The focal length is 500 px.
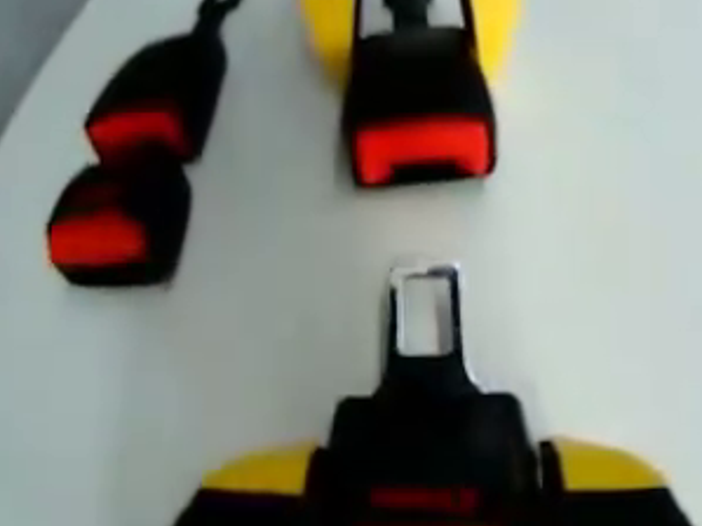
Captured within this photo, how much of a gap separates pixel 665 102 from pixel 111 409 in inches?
9.93

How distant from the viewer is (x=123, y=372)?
6.13 inches

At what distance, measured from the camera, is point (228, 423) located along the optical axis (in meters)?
0.14

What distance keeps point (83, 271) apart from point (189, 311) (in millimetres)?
44

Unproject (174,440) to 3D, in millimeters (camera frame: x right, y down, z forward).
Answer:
(-56, 55, 141)

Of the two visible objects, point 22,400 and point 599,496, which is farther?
point 22,400

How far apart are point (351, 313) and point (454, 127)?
0.07m

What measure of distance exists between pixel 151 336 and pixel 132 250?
0.03m

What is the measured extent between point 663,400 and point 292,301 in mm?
119

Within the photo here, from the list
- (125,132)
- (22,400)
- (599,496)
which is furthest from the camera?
(125,132)

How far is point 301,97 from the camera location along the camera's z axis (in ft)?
0.68

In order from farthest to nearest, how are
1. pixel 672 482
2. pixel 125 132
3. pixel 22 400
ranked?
pixel 125 132, pixel 22 400, pixel 672 482

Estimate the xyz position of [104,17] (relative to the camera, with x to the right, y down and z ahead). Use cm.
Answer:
(-18.7, -17.3, 29.9)

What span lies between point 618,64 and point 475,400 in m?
0.17

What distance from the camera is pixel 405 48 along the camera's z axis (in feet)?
0.57

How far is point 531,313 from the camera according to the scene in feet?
0.47

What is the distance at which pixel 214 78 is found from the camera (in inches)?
8.14

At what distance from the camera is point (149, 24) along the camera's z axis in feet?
0.90

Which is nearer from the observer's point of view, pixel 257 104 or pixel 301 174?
pixel 301 174

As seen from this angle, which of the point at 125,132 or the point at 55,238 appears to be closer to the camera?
the point at 55,238

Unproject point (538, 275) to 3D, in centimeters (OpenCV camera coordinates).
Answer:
(5.9, 0.5, 14.9)

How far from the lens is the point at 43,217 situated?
0.20 metres

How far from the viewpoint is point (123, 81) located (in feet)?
0.63
